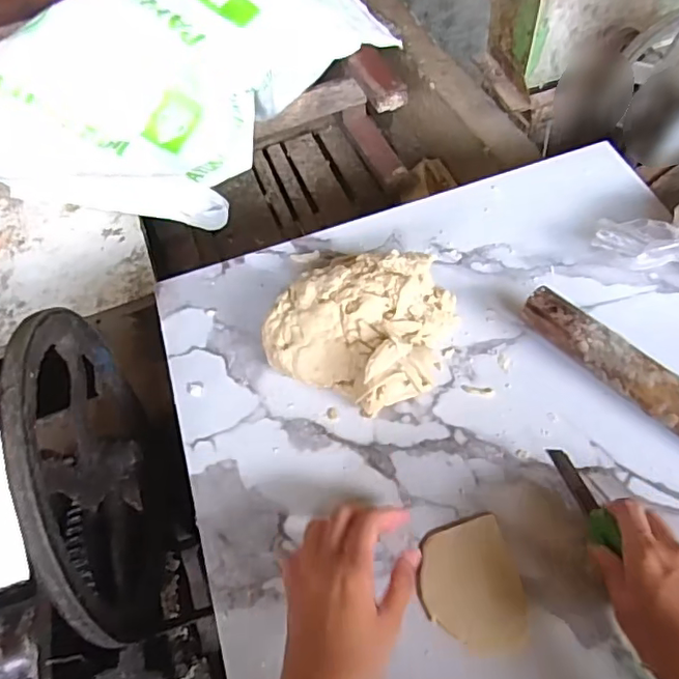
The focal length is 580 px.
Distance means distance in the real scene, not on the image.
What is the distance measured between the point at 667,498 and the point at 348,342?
26.2 centimetres

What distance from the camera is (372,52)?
0.969 metres

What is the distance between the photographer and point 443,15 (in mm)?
1586

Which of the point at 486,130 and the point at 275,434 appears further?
the point at 486,130

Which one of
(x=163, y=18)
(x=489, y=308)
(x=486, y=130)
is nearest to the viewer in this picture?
(x=489, y=308)

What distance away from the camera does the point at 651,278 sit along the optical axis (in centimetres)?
51.7

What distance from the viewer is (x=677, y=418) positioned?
1.392 ft

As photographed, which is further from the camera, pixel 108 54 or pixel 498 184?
pixel 108 54

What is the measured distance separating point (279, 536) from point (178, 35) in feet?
2.429

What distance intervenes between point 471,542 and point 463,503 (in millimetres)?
31

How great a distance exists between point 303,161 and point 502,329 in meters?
0.797

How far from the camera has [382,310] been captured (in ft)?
1.536

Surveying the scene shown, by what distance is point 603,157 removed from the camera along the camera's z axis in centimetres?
59.3

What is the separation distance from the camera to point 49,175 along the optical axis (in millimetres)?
901

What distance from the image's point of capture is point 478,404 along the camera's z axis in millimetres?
476

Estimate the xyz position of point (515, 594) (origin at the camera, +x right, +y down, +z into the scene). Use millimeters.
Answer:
(121, 174, 402)

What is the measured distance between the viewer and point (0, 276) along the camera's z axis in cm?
86.1

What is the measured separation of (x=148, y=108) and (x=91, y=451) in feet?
2.031

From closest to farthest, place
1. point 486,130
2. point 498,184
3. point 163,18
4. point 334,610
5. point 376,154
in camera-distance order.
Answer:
1. point 334,610
2. point 498,184
3. point 163,18
4. point 486,130
5. point 376,154

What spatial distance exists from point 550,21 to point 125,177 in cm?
65.9

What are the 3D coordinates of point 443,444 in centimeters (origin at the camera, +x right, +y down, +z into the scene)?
(8.2, 8.2, 46.1)

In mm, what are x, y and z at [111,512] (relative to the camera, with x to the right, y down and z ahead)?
(-183, 139, 484)

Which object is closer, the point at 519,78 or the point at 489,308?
the point at 489,308
